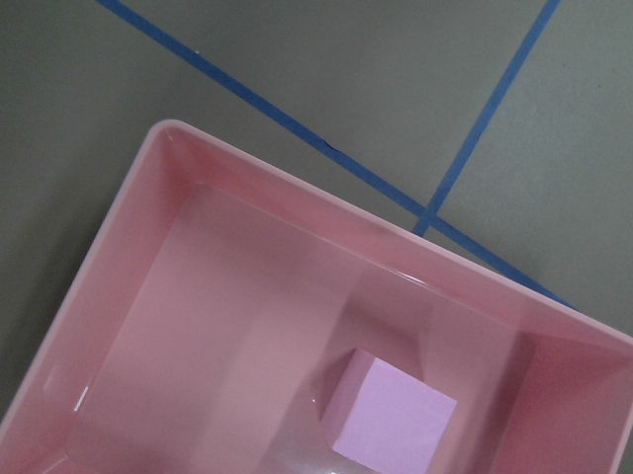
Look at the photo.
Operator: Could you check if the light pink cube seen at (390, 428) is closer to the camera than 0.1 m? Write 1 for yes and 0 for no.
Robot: 0
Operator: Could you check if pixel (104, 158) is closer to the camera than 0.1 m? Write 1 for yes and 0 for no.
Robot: 0
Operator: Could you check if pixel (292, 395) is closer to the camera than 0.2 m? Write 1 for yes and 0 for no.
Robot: 0
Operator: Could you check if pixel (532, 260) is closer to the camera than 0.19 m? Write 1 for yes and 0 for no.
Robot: 0
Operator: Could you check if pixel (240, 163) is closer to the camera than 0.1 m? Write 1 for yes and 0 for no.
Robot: 0
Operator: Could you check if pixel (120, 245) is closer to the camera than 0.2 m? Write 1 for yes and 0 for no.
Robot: 0
